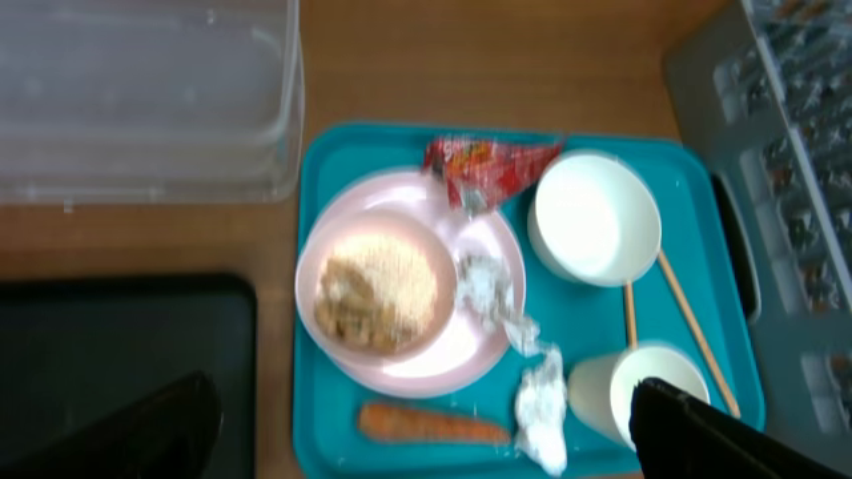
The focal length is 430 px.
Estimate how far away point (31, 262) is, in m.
0.325
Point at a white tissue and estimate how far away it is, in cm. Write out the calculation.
Pixel: (542, 393)
Edges: (515, 411), (565, 411)
Span in the image = 565 - 515 = 50 px
Real span ≈ 4.0 cm
Depth = focal length * real span / span in the image = 430 * 4.0 / 50 = 34.4 cm
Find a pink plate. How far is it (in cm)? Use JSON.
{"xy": [462, 354], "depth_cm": 35.7}
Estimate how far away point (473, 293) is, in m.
0.331
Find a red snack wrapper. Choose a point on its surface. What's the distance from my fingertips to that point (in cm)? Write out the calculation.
Where the fingertips would meet: pixel (422, 394), depth ≈ 9.5 cm
Red snack wrapper: pixel (486, 170), depth ≈ 38.6 cm
Forward = object depth - fingertip depth = 38.6 - 9.5 = 29.1 cm
Right of the fingertips ≈ 5.4 cm
Down from the fingertips ≈ -9.6 cm
Distance = sqrt(forward^2 + right^2 + down^2) = sqrt(29.1^2 + 5.4^2 + (-9.6)^2) = 31.1 cm
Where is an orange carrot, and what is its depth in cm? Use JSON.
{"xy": [392, 425], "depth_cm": 31.5}
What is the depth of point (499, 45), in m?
0.471
